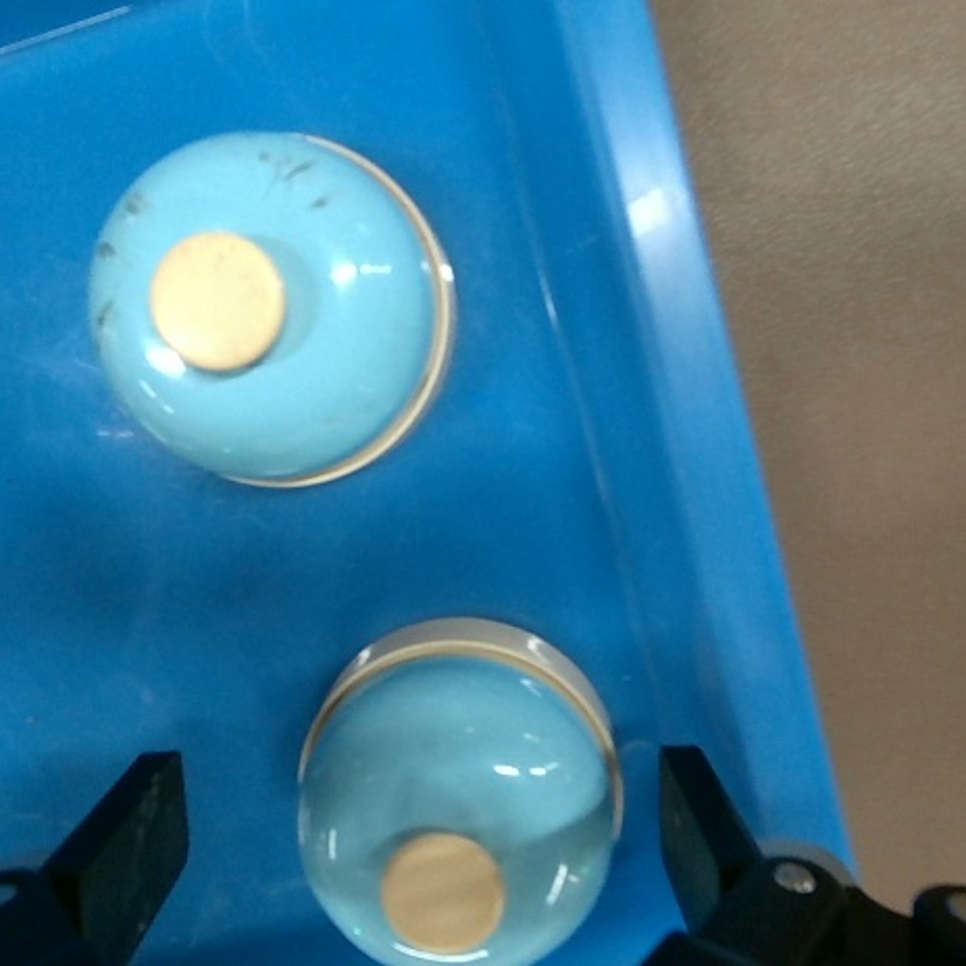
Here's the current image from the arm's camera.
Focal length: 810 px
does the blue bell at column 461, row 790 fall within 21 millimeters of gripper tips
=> no
